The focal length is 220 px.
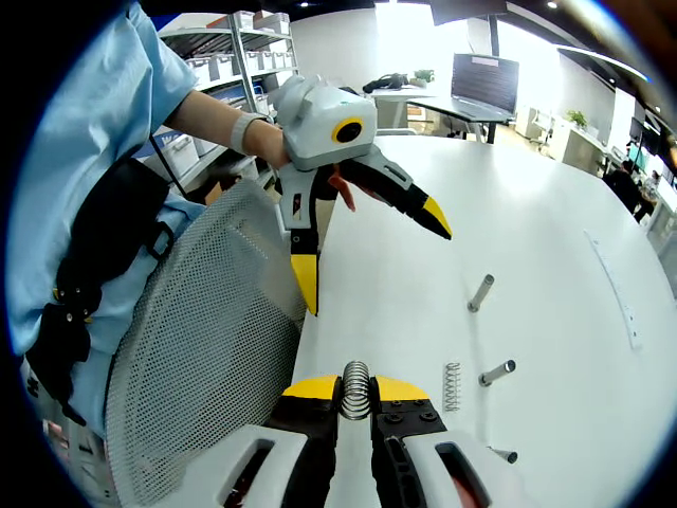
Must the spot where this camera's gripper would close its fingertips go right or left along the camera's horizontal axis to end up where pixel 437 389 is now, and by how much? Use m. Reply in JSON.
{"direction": "right", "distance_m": 0.088}

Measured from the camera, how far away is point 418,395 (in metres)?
0.085

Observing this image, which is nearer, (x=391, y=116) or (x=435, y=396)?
(x=435, y=396)

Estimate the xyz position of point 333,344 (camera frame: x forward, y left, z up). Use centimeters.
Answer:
(24.3, 1.6, -8.6)

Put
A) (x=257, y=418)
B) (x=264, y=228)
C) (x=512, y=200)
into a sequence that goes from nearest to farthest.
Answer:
1. (x=257, y=418)
2. (x=264, y=228)
3. (x=512, y=200)

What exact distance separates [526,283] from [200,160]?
5.201 feet

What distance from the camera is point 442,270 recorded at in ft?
0.939

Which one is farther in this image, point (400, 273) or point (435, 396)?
point (400, 273)

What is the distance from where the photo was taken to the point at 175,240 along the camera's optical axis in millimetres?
180

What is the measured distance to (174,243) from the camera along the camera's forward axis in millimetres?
178

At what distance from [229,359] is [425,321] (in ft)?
0.743

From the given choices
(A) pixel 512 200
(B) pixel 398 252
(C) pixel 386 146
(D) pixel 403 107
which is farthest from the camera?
(D) pixel 403 107

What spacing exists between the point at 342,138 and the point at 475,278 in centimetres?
24.1

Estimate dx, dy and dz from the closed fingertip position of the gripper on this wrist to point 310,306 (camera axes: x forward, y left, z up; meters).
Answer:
(0.049, 0.034, 0.032)

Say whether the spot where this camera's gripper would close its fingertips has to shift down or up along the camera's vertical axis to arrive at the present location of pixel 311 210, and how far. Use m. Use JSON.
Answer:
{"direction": "up", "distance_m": 0.112}

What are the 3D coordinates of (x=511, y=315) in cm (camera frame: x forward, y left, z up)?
(22.7, -20.8, -6.1)

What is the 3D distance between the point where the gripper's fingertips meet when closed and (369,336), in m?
0.121

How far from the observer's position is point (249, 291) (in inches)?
9.91

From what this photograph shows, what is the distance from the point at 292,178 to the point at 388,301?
0.177 meters

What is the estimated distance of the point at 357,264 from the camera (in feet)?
1.022

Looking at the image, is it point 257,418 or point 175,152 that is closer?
point 257,418

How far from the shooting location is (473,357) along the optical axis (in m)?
0.208

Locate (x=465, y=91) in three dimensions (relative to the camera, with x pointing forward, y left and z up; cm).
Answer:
(63.2, -50.1, 75.4)

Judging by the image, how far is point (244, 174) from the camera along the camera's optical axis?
5.427ft

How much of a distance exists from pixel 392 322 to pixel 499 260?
0.633ft

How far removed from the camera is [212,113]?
0.197 m

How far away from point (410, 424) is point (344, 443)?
159mm
